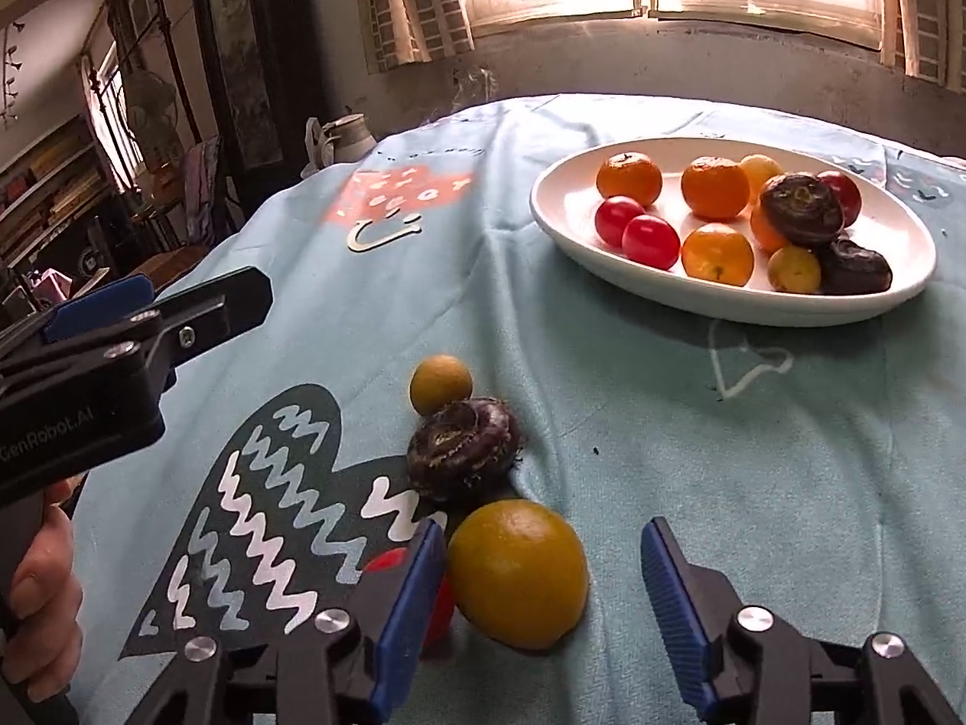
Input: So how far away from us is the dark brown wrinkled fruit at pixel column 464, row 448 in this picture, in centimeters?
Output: About 15.5 centimeters.
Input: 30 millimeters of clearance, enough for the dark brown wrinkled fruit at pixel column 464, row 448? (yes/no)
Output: No.
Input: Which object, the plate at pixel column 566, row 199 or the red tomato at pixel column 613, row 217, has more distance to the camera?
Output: That's the plate.
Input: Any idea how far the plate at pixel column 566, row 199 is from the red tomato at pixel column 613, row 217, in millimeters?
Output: Estimated: 61 millimeters.
